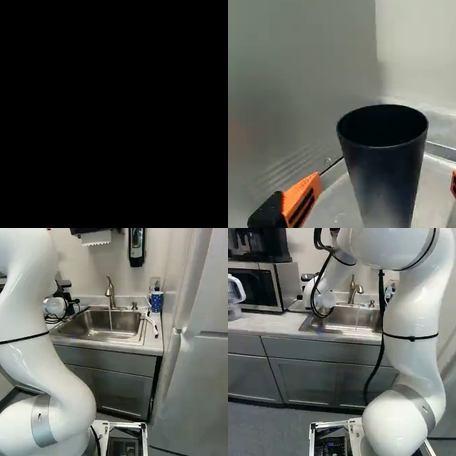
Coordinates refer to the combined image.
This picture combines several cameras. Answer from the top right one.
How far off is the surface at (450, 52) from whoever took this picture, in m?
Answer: The surface at (450, 52) sits about 0.300 m away.
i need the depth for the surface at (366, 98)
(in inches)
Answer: 13.7 in or so.
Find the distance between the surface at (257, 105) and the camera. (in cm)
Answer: I'd estimate 21.1 cm.
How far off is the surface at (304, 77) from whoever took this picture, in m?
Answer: Depth: 0.244 m.
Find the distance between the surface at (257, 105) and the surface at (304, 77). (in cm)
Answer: It comes to 6.7 cm.
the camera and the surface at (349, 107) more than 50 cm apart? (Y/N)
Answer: N
